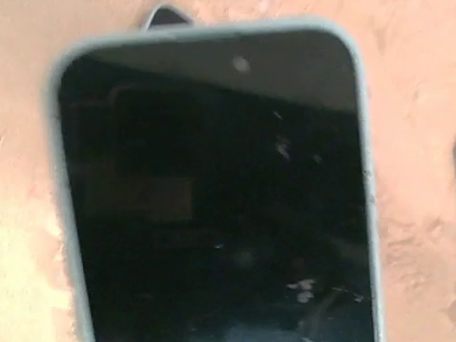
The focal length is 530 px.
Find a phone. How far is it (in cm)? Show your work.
Pixel: (222, 271)
Edges: (77, 289), (375, 266)
Apparent span = √((375 − 77)² + (289 − 266)²) = 299 px
True span ≈ 7.0 cm
Distance from the camera = focal length × true span / apparent span = 530 × 7.0 / 299 = 12.4 cm
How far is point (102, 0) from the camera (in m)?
0.325
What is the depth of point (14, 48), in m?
0.291
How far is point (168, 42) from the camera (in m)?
0.113
